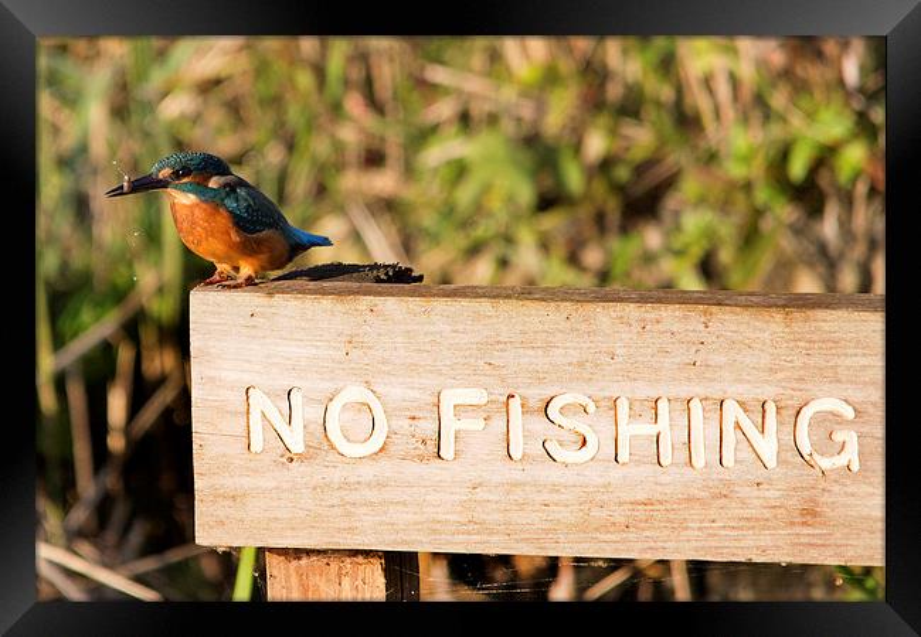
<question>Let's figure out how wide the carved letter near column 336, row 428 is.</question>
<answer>0.04 m</answer>
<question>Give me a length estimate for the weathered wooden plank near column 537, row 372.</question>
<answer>0.44 m</answer>
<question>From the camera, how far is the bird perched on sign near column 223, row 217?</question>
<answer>1.25 m</answer>
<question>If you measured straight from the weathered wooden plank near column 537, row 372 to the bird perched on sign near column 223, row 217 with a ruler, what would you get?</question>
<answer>0.23 m</answer>
